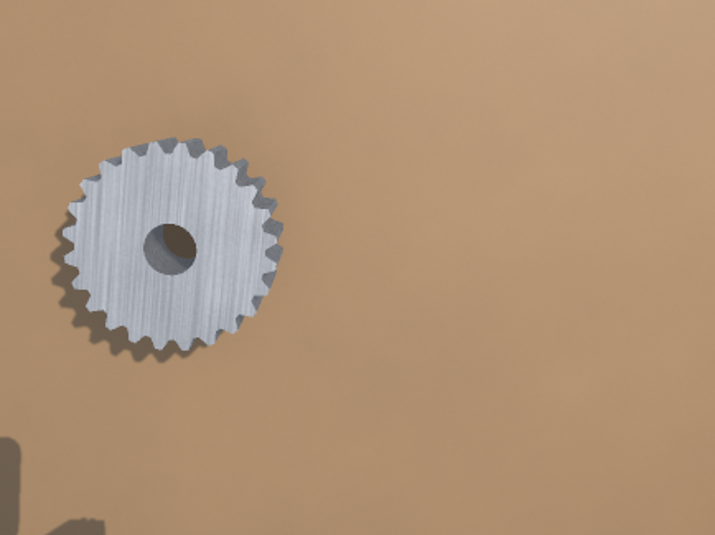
Now find how far pixel [350, 386] is from the gear at pixel [142, 257].
0.070 m
what's the real distance pixel [149, 438] to pixel [124, 249]
0.064 m
Would you say the gear at pixel [142, 257] lies more than 0.1 m from where the camera is?
yes
Using depth, how far is pixel [262, 22] from pixel [122, 387]?
0.110 m
